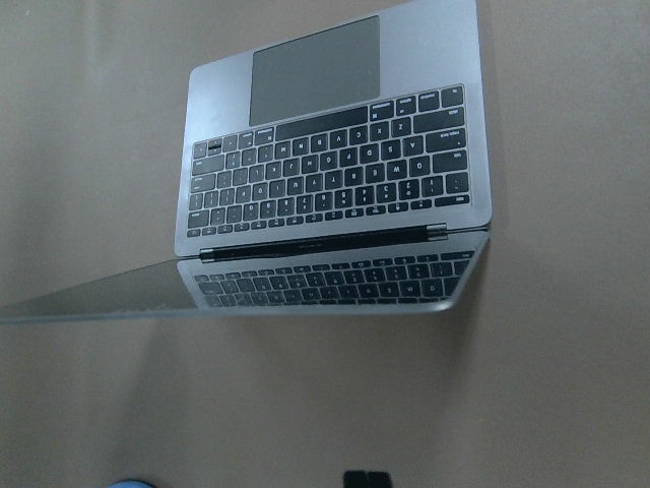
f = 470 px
(1) Pixel (612, 273): more than 700 millimetres from the lens or not? (yes/no)
Solution: No
(2) How far is pixel (127, 195) from me, looking through this camera? A rough figure will do. Tell me briefly.
Solution: 532 millimetres from the camera.
(3) What is the true 3D distance from pixel (582, 54) to pixel (158, 203)? A rough figure will do. Tell me briefly.
Solution: Estimated: 418 millimetres.
(4) From the camera's point of view, is pixel (18, 333) or pixel (582, 54) farther away? Tell me briefly.
Solution: I'd go with pixel (18, 333).
